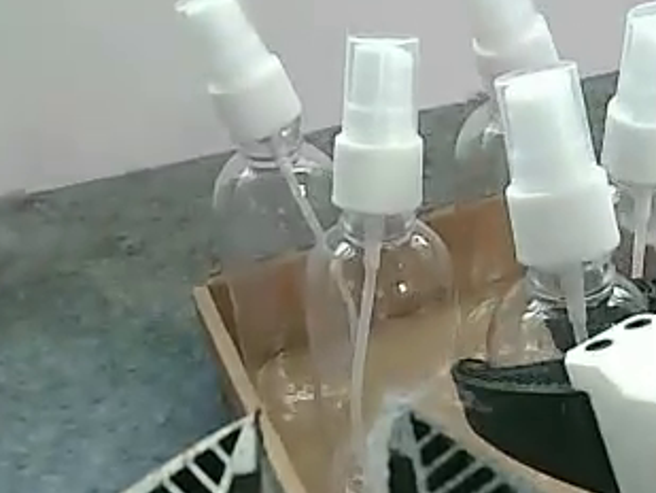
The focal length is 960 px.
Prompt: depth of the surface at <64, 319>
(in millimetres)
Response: About 388 millimetres.

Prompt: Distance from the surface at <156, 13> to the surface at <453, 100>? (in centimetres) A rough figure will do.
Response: About 16 centimetres.

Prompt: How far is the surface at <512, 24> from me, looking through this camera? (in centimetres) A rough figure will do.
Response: About 28 centimetres.

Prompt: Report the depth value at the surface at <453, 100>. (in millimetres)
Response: About 509 millimetres.

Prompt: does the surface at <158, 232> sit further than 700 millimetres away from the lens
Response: No.

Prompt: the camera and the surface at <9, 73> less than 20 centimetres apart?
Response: No.

